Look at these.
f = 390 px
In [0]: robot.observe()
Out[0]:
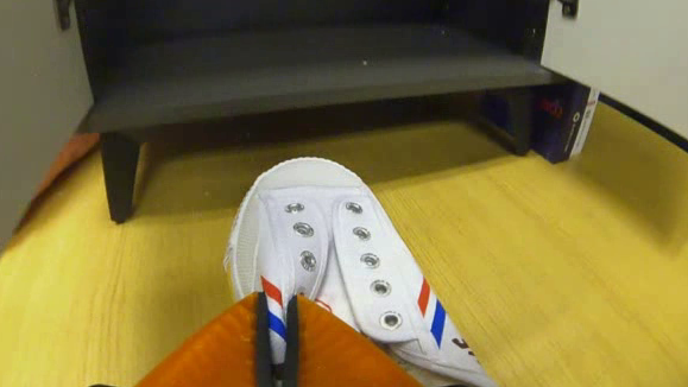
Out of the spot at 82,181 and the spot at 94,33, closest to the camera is the spot at 94,33.
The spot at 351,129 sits 0.489 metres from the camera.
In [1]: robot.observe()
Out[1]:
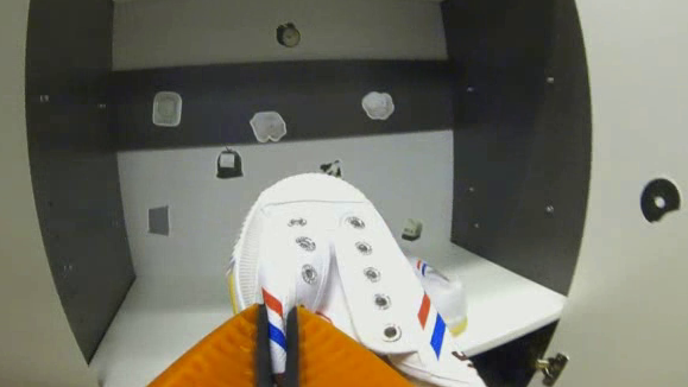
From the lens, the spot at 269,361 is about 0.101 metres away.
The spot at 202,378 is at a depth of 0.087 metres.
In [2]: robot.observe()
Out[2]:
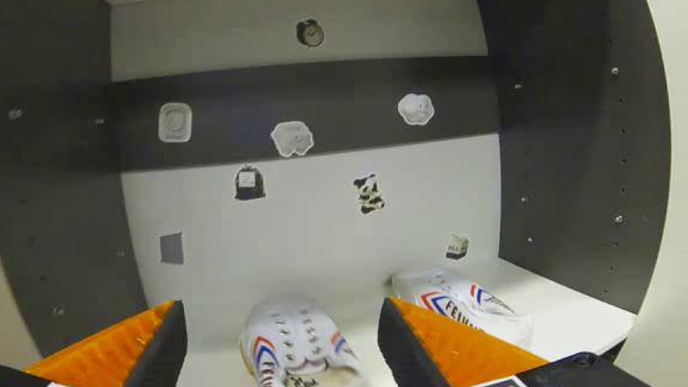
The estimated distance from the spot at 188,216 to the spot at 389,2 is 0.385 metres.
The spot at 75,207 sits 0.255 metres from the camera.
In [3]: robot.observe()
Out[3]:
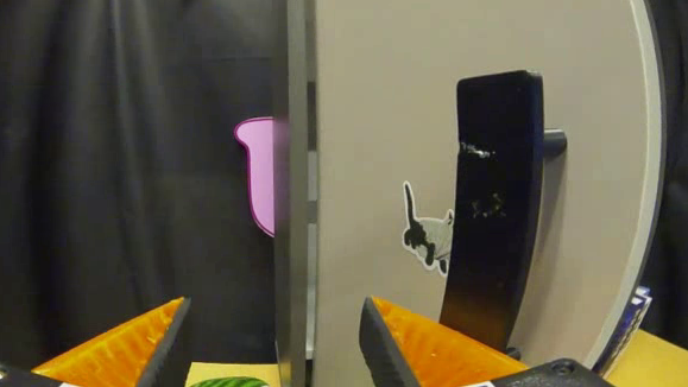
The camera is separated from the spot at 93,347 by 0.091 metres.
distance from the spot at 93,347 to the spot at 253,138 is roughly 0.668 metres
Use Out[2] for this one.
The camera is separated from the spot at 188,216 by 0.409 metres.
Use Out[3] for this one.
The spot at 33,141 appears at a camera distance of 0.448 metres.
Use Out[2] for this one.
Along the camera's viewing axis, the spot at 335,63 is 0.416 metres out.
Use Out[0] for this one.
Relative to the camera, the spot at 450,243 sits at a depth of 0.352 metres.
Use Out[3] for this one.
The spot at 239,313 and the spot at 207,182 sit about 0.364 metres from each other.
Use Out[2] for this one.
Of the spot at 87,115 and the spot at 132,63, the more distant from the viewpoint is the spot at 132,63.
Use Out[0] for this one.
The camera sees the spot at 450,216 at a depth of 0.380 metres.
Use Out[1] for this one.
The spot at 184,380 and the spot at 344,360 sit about 0.045 metres from each other.
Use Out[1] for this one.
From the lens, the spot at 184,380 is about 0.084 metres away.
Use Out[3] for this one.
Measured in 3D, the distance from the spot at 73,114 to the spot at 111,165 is 0.144 metres.
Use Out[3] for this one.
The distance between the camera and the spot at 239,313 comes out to 0.833 metres.
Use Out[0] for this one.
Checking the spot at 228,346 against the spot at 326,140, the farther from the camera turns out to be the spot at 326,140.
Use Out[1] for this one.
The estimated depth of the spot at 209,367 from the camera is 0.093 metres.
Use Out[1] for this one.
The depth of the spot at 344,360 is 0.104 metres.
